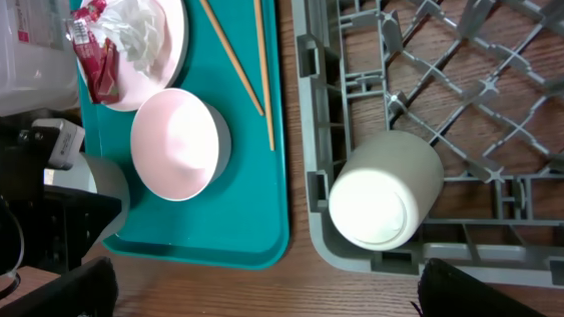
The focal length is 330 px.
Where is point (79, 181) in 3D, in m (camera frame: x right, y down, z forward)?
(-0.224, 0.026, 0.347)

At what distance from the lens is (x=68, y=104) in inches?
18.21

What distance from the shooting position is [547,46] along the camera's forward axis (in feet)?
0.834

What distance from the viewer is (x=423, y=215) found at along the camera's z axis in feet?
0.680

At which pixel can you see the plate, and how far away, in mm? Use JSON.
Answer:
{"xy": [154, 73], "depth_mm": 390}

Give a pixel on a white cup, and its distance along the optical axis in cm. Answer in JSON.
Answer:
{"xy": [384, 203], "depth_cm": 19.9}

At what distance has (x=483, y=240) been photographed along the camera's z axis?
10.61 inches

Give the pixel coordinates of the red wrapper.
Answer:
(94, 52)

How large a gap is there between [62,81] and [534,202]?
1.780ft

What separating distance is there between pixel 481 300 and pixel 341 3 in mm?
286

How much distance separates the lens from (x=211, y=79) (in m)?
0.369

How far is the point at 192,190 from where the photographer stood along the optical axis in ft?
1.141

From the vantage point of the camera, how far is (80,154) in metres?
0.358

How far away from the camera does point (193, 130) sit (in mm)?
374

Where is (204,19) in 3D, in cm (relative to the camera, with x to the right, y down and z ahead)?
(-8.8, -15.9, 36.6)

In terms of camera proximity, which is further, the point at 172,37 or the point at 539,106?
the point at 172,37

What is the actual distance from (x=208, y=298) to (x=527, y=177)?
35.3 centimetres

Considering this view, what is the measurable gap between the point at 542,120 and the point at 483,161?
0.081 meters

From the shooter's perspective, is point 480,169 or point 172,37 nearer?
point 480,169

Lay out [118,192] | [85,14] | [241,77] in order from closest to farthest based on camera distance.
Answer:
[241,77], [118,192], [85,14]
